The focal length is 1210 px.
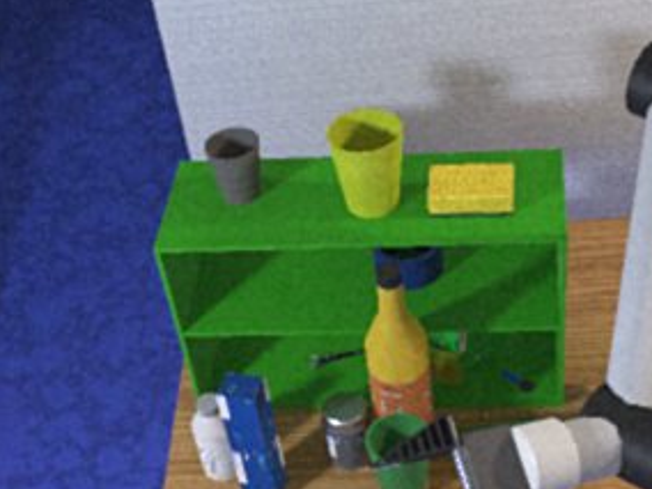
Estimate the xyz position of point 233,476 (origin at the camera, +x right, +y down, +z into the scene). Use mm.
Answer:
(-122, 303, 1568)

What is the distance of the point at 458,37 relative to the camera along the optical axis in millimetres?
1813

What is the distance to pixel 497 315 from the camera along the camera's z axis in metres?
1.529

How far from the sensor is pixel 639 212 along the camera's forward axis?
3.859 ft

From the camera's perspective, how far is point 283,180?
155.7cm

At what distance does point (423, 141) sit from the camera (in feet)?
6.346

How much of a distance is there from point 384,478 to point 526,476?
0.416 meters

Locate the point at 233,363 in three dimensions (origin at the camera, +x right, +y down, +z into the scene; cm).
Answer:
(-13.2, 17.1, 172.4)

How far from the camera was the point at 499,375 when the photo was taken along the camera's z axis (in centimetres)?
164.5

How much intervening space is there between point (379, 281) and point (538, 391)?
1.164 feet

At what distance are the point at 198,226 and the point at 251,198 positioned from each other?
7.5cm

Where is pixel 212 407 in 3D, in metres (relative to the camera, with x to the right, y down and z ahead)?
(-0.142, 0.203, 1.504)

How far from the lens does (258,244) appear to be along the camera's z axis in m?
1.465

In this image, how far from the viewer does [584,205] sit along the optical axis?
2.007 meters

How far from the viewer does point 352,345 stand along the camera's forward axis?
1723mm
